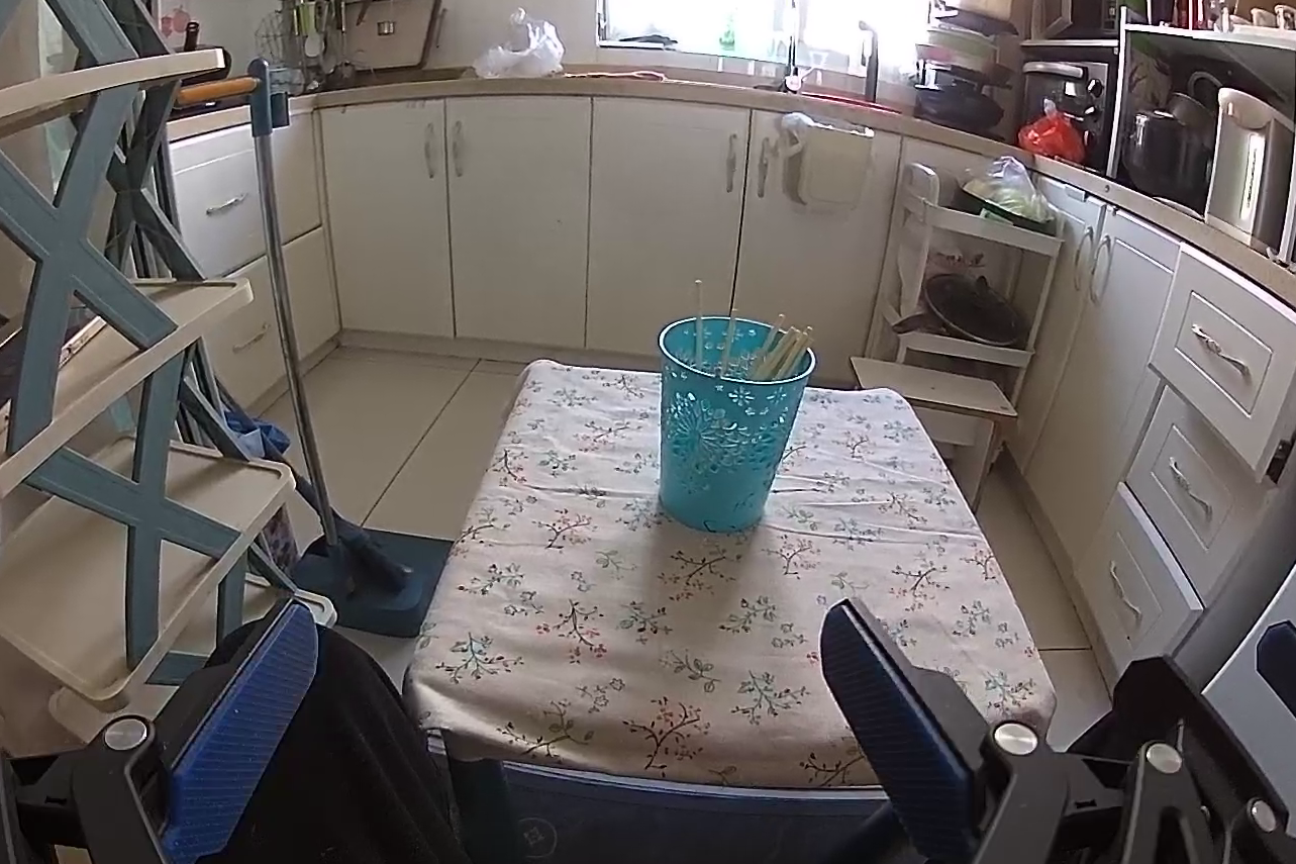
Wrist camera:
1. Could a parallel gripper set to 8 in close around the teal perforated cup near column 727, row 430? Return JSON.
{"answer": true}
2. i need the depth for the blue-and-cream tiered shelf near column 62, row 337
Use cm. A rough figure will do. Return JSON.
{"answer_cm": 23}
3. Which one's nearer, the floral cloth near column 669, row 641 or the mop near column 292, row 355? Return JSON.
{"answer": "floral cloth"}
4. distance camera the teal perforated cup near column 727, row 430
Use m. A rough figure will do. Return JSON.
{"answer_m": 0.47}
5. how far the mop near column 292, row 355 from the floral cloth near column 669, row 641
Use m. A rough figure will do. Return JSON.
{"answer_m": 0.53}
